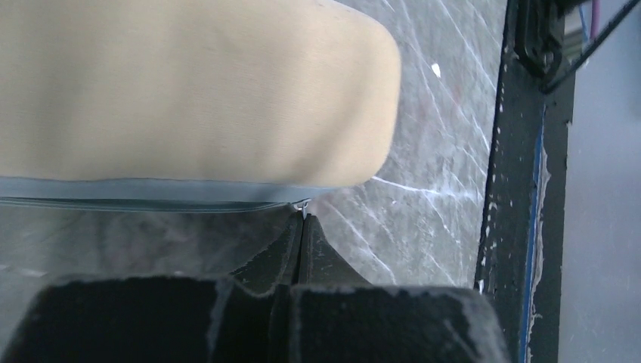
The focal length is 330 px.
**Question:** how far away is point (32, 107) from point (121, 53)
[inches] Round it.
**Answer:** 1 in

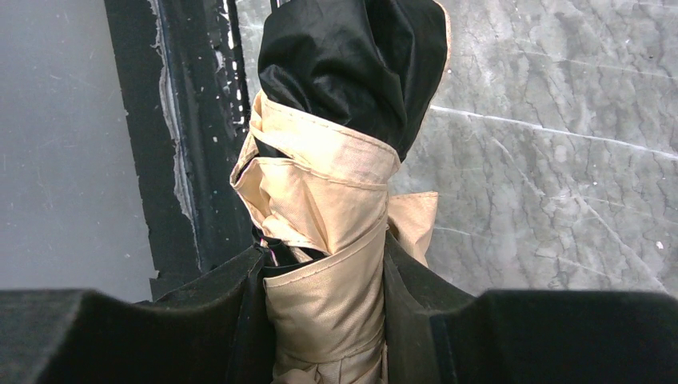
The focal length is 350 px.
**Question:** how far away is point (13, 265) from point (489, 218)
(1) 19 in (2) 28 in
**Answer:** 1

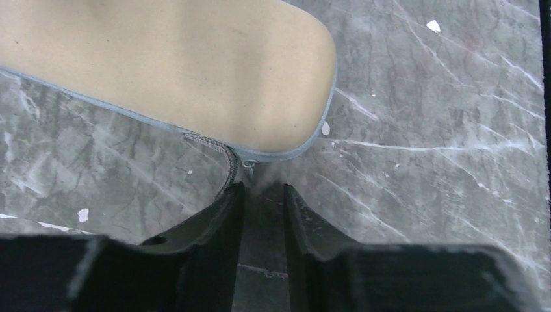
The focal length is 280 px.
**Question:** how far away is point (281, 240) from point (341, 26)
(1) 6 in (2) 12 in
**Answer:** 1

